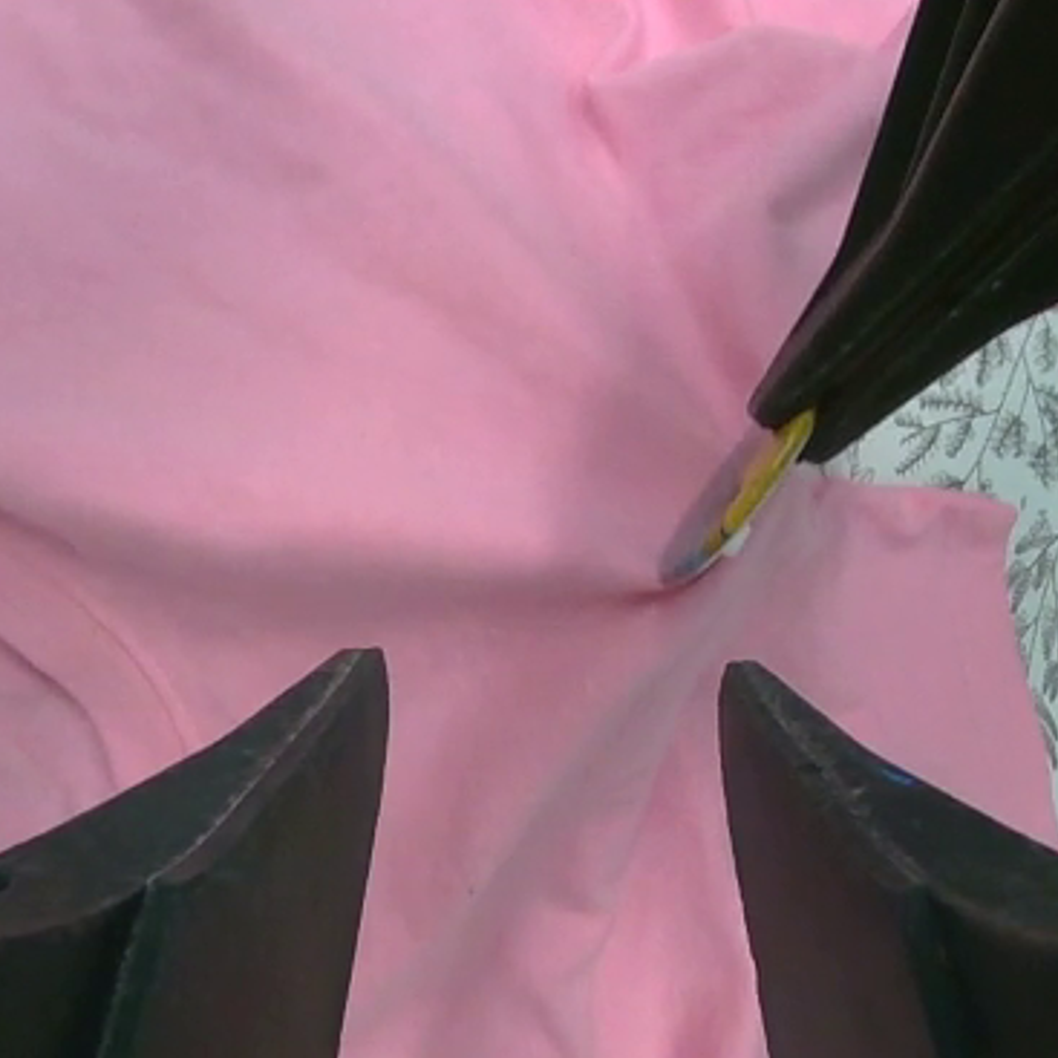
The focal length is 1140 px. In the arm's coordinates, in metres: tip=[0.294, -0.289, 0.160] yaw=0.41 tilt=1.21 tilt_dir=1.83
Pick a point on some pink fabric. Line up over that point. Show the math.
Pink fabric: pixel (220, 266)
Where the gripper would land: (352, 778)
Gap right in the picture: about -0.042 m
Gap up in the picture: about 0.127 m
Picture right, in the arm's axes = (cos(yaw), sin(yaw)) = (cos(0.41), sin(0.41)) = (0.917, 0.399)
Picture up, in the arm's axes = (-sin(yaw), cos(yaw)) = (-0.399, 0.917)
Move = gap right * picture right + gap up * picture up = -0.042 * (0.917, 0.399) + 0.127 * (-0.399, 0.917) = (-0.089, 0.100) m
Target = tip + move = (0.294, -0.289) + (-0.089, 0.100) = (0.205, -0.189) m
Distance to move = sqrt((-0.089)^2 + 0.100^2) = 0.134 m
Lined up to begin with (within 0.02 m)? 0.134 >= 0.02, so no
